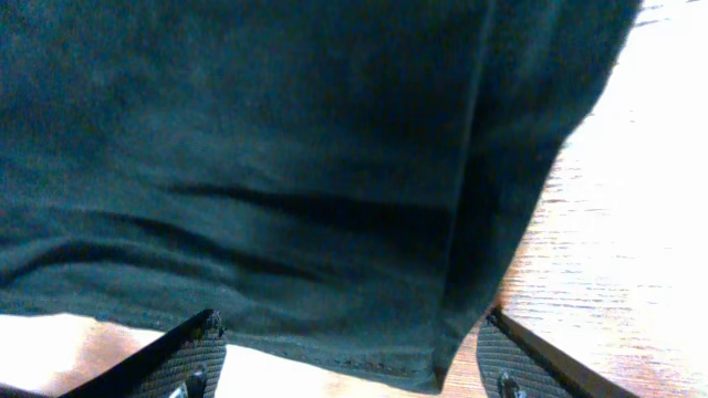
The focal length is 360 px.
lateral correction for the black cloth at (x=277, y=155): left
